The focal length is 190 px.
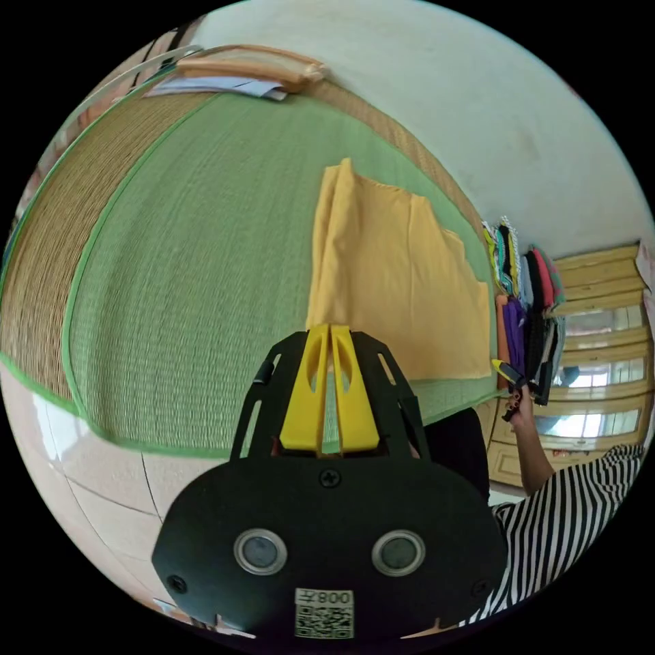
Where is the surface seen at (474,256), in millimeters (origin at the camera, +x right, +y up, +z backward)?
(564, 300, -588)

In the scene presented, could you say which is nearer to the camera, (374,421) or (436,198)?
(374,421)

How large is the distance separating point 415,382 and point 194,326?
0.338m

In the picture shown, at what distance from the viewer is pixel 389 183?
13.20 inches

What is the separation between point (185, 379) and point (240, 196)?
234 millimetres

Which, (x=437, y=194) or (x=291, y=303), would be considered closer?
(x=291, y=303)

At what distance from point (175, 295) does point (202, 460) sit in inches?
7.25

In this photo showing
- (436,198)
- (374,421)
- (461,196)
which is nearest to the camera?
(374,421)

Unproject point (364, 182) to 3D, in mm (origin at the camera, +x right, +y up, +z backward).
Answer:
(61, 274, -282)

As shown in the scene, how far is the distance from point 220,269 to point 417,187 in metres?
0.534

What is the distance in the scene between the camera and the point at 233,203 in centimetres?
19.5

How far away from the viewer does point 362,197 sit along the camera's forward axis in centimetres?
27.6

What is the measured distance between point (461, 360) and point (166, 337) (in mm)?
568

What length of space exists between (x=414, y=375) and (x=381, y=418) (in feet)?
0.899

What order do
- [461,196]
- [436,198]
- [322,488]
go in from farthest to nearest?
1. [461,196]
2. [436,198]
3. [322,488]

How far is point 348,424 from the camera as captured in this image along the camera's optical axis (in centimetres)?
6.8

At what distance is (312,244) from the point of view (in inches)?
9.84

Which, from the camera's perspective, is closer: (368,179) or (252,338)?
(252,338)

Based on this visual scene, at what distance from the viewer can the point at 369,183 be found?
29.1 centimetres

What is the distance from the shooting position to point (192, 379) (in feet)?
0.539

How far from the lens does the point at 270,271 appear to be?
0.219 m

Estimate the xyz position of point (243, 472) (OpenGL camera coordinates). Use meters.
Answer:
(-0.027, -0.043, -0.046)

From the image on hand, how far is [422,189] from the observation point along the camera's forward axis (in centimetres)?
41.6
